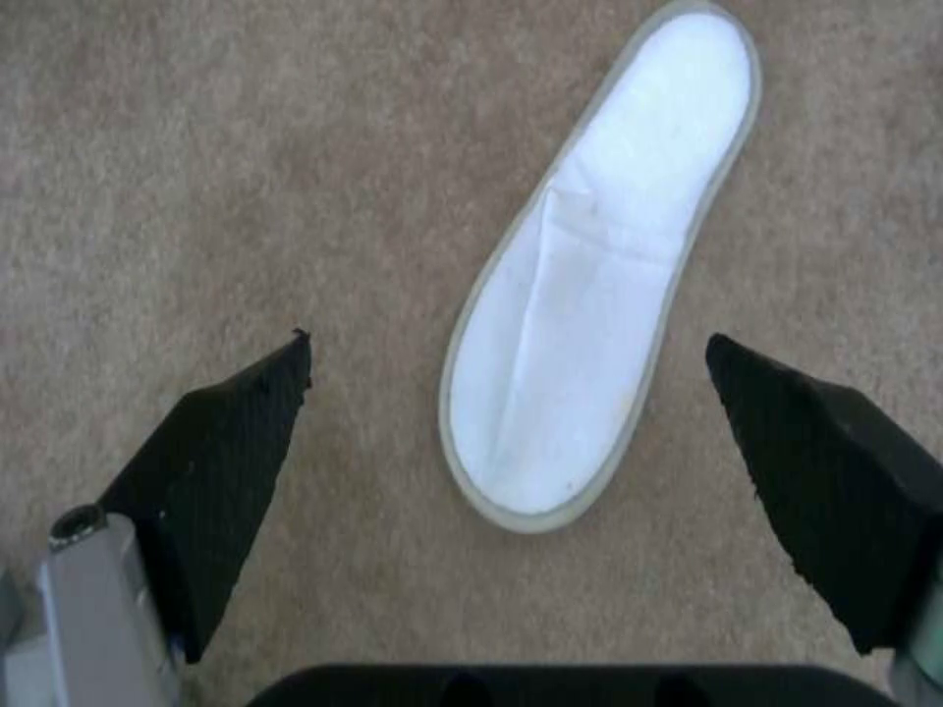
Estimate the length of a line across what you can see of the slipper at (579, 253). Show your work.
Actual span ≈ 9.9 cm
Opposite edges: (509, 227), (674, 290)
Span in the image = √((674 − 509)² + (290 − 227)²) = 177 px
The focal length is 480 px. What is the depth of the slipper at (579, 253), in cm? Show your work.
Depth = focal length × actual span ÷ span in the image = 480 × 9.9 ÷ 177 = 26.8 cm
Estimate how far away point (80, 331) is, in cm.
32.3
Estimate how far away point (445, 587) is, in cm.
27.3
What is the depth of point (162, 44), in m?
0.355
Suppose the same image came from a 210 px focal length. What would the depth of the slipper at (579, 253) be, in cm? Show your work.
Depth = focal length × actual span ÷ span in the image = 210 × 9.9 ÷ 177 = 11.7 cm
